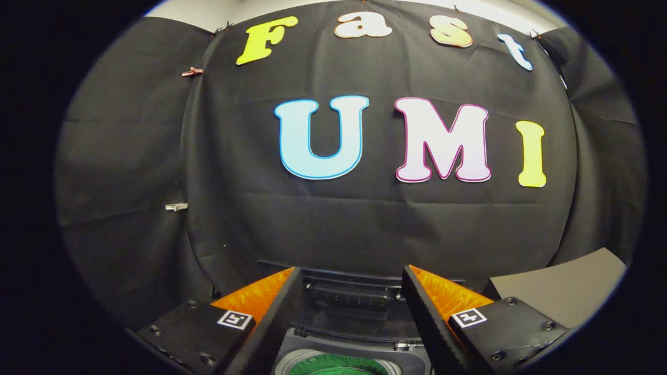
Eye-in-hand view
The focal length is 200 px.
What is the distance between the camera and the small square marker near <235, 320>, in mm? Approximately 63 millimeters
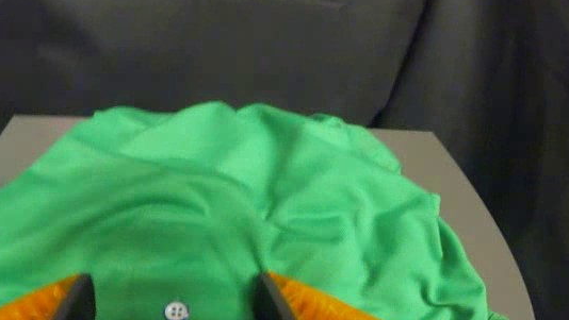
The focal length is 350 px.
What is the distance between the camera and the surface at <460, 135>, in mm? Approximately 731 millimeters
